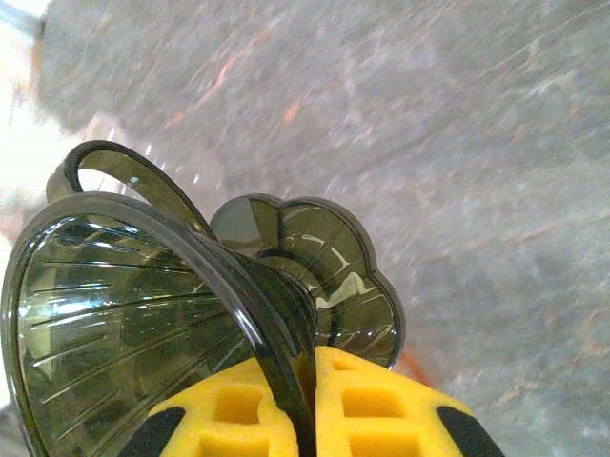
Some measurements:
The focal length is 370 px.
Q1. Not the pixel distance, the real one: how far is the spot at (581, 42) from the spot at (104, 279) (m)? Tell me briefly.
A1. Somewhere around 0.30 m.

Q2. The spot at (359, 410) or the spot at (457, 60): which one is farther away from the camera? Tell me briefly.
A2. I'd go with the spot at (457, 60).

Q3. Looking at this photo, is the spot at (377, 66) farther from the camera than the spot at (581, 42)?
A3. yes

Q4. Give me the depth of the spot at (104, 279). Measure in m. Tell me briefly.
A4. 0.13 m or so.

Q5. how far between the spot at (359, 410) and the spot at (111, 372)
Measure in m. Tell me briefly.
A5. 0.10 m

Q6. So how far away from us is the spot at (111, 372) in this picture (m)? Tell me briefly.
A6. That's 0.13 m.

